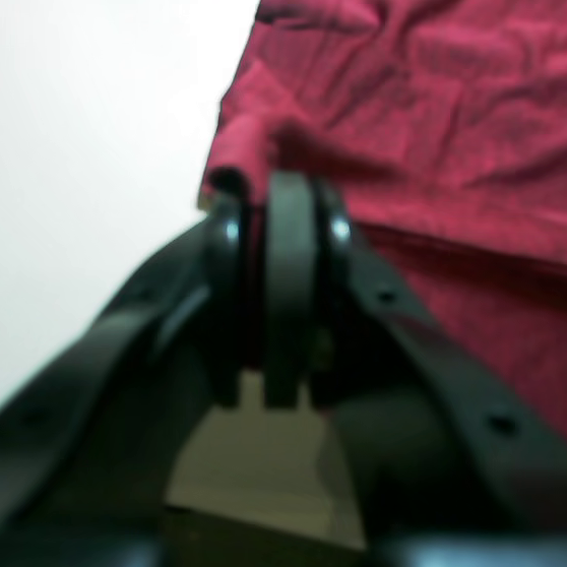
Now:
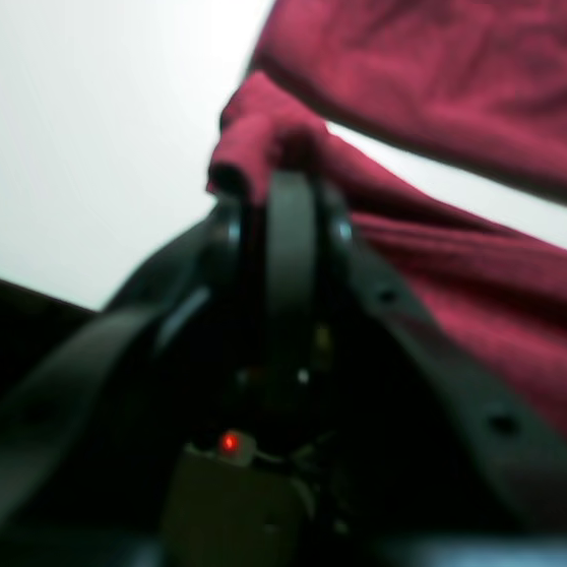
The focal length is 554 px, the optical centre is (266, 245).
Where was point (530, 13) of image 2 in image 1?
[502, 79]
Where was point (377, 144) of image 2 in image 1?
hidden
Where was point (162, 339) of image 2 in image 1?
on the gripper
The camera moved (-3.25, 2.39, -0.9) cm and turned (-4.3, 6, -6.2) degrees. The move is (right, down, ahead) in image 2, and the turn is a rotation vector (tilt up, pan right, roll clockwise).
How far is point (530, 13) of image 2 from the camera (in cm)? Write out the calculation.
Same point in image 1: (502, 79)
Lens distortion: small
Without the rotation = (502, 79) rotated by (4.3, -6, 6.2) degrees = (459, 64)
Disparity in x = 459 - 530 = -71 px
Pixels from centre = 459 - 266 = 193 px
Depth = (focal length * move right - pixels from centre * move ahead) / disparity = (554 * (-3.25) - 193 * (-0.9)) / (-71) = (-1800.5 - (-173.7)) / (-71) = -1626.8 / (-71) = 22.9 cm
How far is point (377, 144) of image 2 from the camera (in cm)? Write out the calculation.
Same point in image 1: hidden, so can't triangulate
Depth ~ 21.2 cm
